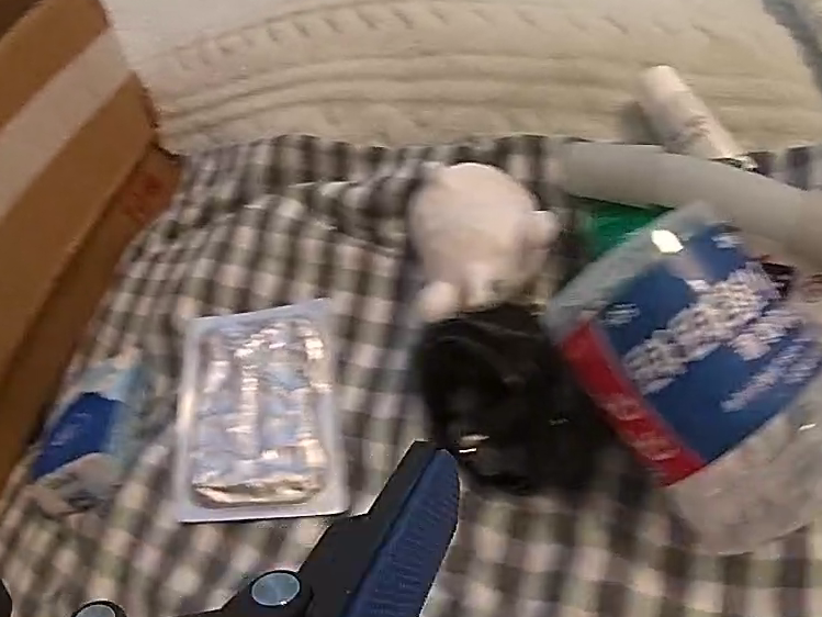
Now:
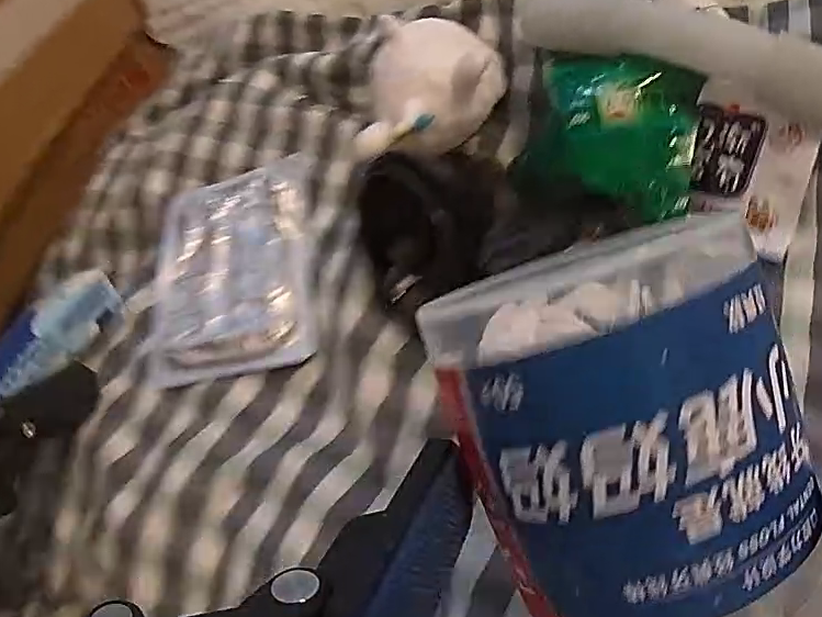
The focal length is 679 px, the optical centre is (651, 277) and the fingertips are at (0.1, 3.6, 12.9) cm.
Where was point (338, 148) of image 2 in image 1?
[374, 284]
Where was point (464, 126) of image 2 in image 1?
[521, 284]
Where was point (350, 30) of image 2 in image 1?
[376, 160]
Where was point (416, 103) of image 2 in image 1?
[482, 268]
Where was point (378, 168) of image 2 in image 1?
[442, 332]
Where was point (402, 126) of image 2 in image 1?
[471, 293]
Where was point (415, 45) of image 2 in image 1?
[466, 198]
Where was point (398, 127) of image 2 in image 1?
[467, 293]
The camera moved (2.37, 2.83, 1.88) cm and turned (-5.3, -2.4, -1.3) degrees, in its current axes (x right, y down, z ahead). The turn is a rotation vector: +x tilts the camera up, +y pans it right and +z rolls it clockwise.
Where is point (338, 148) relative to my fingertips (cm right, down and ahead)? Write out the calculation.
Match in image 1: (374, 284)
Lens distortion: too large to triangulate
Depth ≈ 25.2 cm
Right of the camera ≈ -12.7 cm
Down from the camera ≈ -5.2 cm
Offset = (right, down, depth) − fingertips = (-12.7, -5.2, 25.2) − (0.1, 3.6, 12.9) = (-12.8, -8.8, 12.3) cm
If I closed now, would that point be between the fingertips? no
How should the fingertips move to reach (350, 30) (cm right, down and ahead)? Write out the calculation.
Match in image 1: (376, 160)
Lens distortion: too large to triangulate
Depth ≈ 26.6 cm
Right of the camera ≈ -13.4 cm
Down from the camera ≈ -11.0 cm
Offset = (right, down, depth) − fingertips = (-13.4, -11.0, 26.6) − (0.1, 3.6, 12.9) = (-13.5, -14.6, 13.7) cm
If I closed now, would that point be between the fingertips? no
